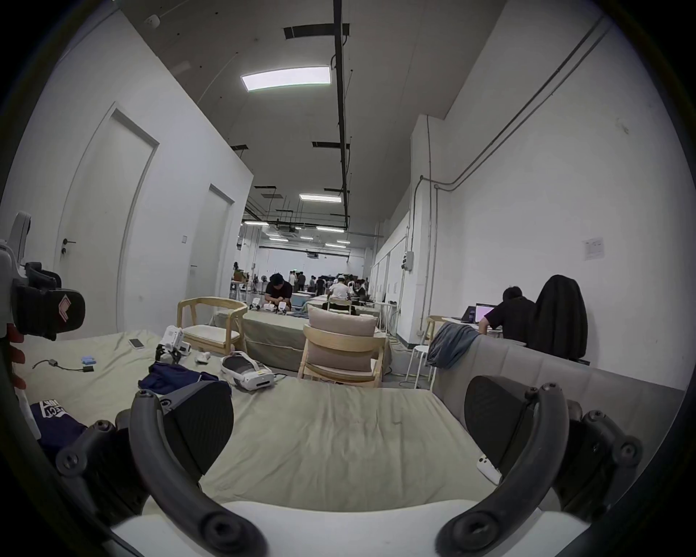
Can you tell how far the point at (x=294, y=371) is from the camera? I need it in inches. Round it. 80 in
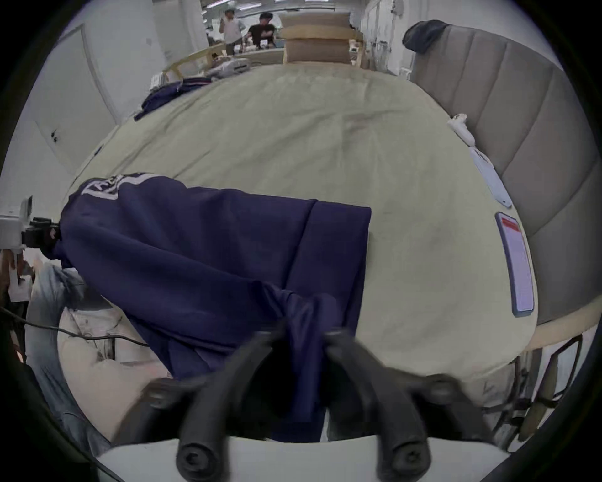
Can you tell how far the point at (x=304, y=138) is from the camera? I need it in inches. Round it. 9 in
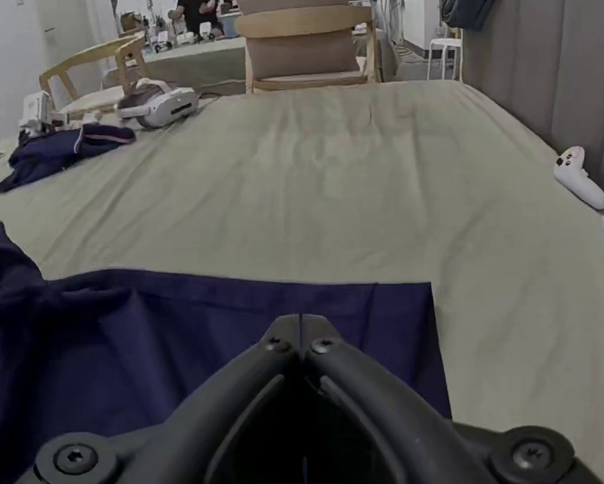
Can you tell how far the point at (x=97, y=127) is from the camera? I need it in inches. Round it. 28 in
